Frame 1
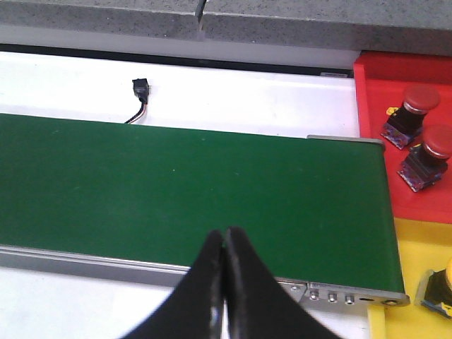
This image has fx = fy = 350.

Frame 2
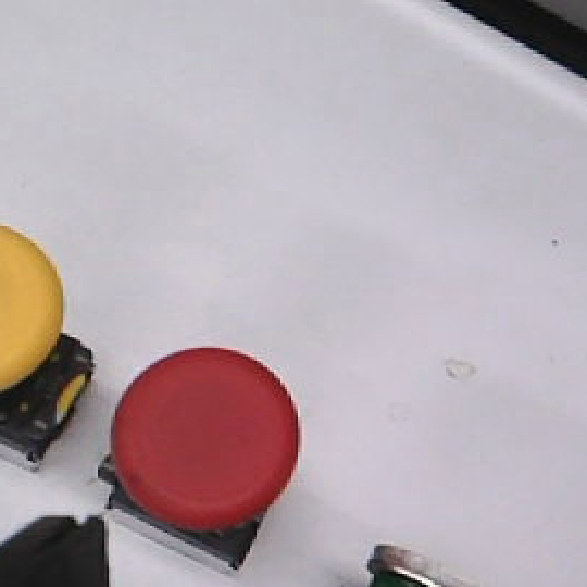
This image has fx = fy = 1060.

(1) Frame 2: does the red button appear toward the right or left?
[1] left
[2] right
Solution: [1] left
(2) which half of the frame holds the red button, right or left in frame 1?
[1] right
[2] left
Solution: [1] right
